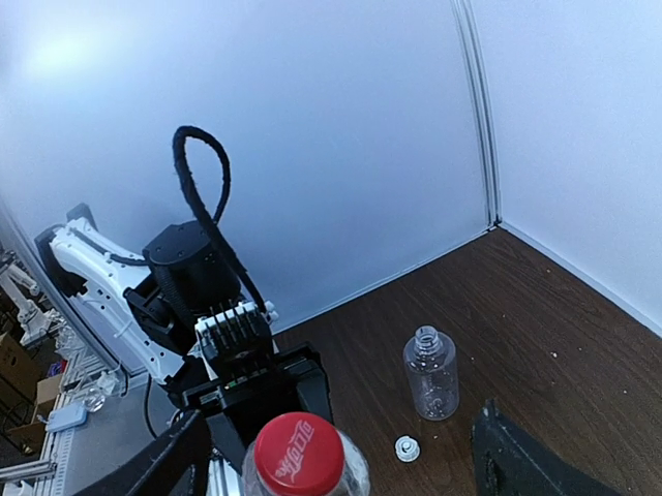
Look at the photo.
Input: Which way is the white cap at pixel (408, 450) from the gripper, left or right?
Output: right
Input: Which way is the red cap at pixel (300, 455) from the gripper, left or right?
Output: left
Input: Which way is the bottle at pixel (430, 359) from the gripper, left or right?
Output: right
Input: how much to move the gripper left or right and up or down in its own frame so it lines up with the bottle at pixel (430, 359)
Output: right 112 mm / down 199 mm
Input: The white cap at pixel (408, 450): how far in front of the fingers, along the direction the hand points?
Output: 212 mm
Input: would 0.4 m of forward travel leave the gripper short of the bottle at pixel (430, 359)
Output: nope
